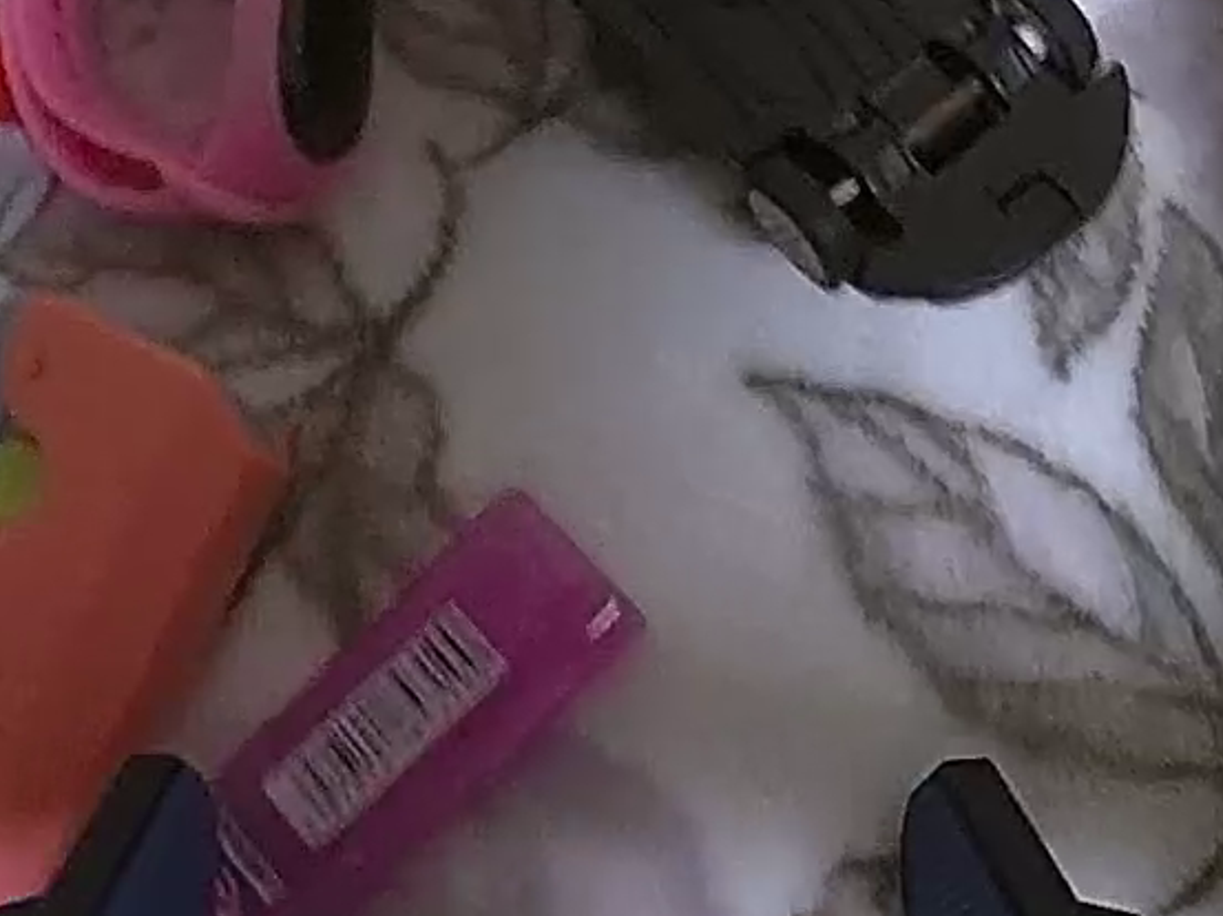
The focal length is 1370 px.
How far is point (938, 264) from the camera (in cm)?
11.3
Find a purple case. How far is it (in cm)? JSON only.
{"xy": [403, 744], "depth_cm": 13.2}
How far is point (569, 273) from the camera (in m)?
0.147
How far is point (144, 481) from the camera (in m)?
0.131
